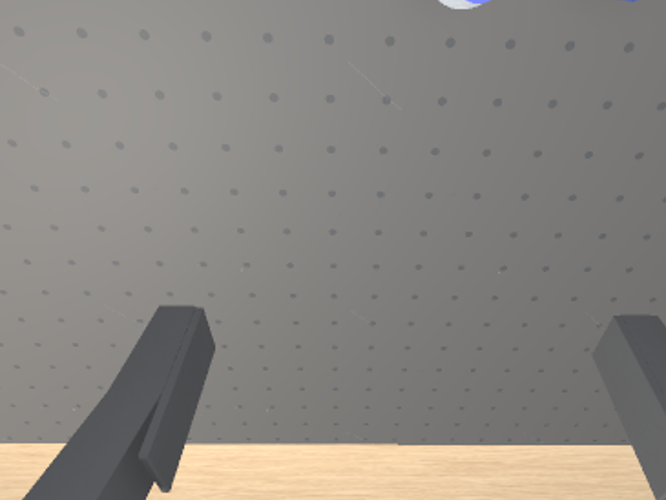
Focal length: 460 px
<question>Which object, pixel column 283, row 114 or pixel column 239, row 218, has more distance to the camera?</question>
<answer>pixel column 239, row 218</answer>
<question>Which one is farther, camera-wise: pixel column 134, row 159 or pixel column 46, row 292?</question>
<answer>pixel column 46, row 292</answer>
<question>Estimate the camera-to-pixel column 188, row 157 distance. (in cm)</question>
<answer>50.3</answer>
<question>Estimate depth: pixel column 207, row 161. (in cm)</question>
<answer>50.5</answer>
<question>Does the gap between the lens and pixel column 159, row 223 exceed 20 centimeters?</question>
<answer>Yep.</answer>
